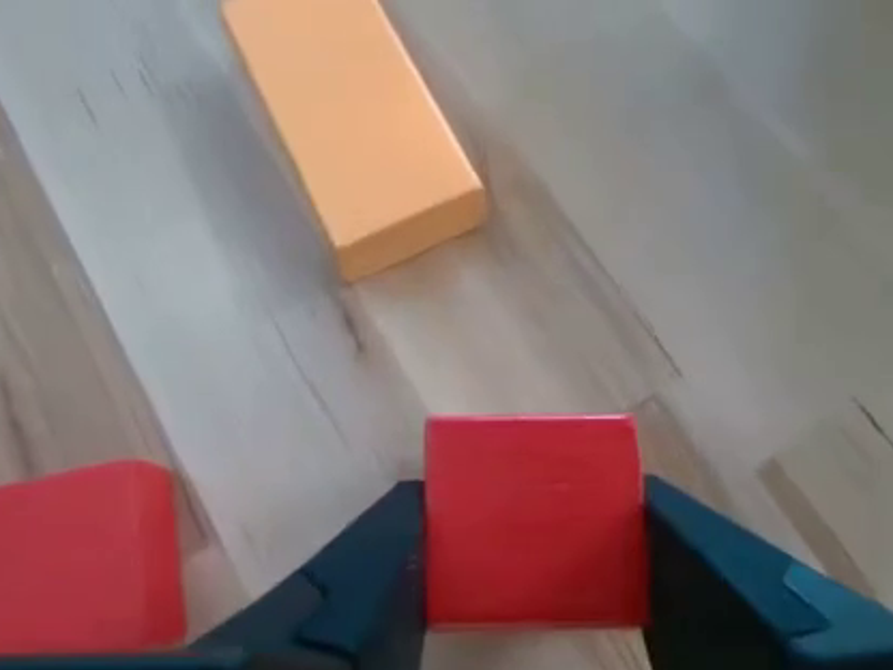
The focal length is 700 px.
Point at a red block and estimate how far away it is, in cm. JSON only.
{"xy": [537, 555], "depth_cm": 9.5}
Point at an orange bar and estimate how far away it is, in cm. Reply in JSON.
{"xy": [389, 179], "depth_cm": 12.7}
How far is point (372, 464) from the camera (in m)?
0.131
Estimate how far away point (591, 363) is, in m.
0.136
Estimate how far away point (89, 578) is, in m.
0.110
